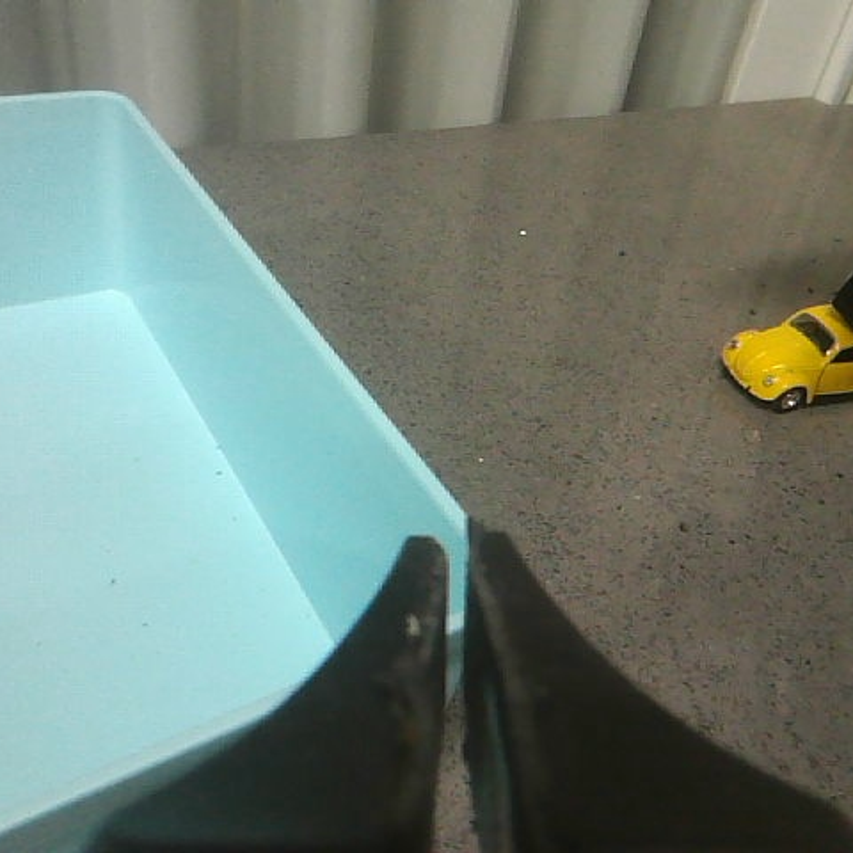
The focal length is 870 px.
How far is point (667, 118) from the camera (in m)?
0.78
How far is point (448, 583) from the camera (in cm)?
9.6
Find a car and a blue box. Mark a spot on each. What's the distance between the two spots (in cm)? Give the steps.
Car: pixel (813, 356), depth ≈ 44.8 cm
Blue box: pixel (153, 498), depth ≈ 33.3 cm
Gap in the image plane ≈ 30.2 cm
Depth gap = 44.8 - 33.3 = 11.5 cm
Straight-line distance = √(gap in the image plane² + depth gap²) = √(30.2² + 11.5²) = 32.3 cm
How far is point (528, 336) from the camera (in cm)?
47.6
